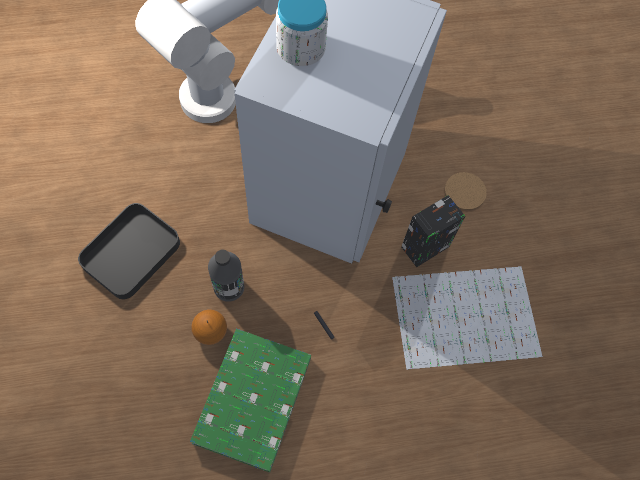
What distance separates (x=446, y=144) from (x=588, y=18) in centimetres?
58.2

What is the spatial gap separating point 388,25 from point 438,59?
2.072ft

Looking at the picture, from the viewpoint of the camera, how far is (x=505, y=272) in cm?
159.8

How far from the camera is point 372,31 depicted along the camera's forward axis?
123.2cm

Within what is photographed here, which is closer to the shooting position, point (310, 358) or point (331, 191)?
point (331, 191)

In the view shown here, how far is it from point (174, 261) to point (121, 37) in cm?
64.6

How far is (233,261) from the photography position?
1426 mm

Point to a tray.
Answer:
(129, 250)

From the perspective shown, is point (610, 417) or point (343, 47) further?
point (610, 417)

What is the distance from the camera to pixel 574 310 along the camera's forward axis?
156.8 cm

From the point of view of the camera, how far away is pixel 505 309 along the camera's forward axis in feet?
5.125

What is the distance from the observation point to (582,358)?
152.4 centimetres

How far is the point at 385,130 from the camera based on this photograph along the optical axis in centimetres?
115.1

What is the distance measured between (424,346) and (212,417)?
46.9 centimetres

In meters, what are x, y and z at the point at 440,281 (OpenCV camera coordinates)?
(0.269, 0.093, 1.583)

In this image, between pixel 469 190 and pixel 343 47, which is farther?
pixel 469 190

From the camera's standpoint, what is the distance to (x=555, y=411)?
1475 mm

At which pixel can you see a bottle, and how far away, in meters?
[226,275], 1.424 meters

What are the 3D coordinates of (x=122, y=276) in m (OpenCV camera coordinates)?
(-0.433, 0.080, 1.553)
